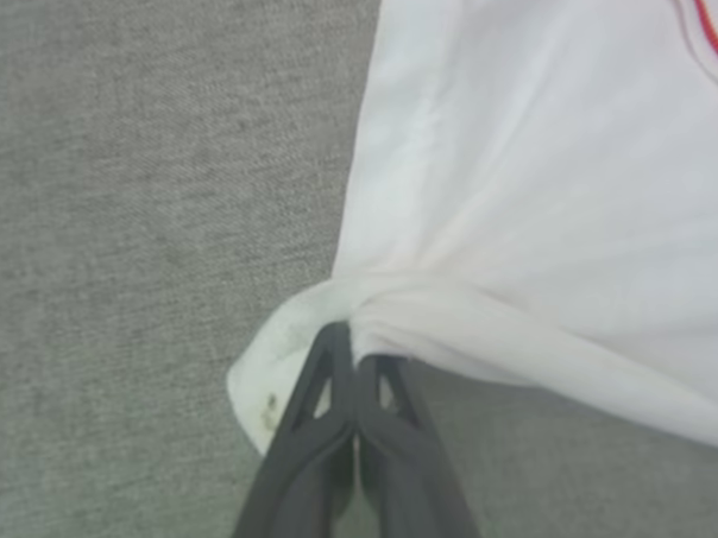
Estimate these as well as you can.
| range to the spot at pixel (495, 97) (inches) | 5 |
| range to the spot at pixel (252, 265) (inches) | 5 |
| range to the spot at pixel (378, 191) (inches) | 5 |
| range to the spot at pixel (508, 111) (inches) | 5 |
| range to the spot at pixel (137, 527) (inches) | 5 |
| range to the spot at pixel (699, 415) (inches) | 4 |
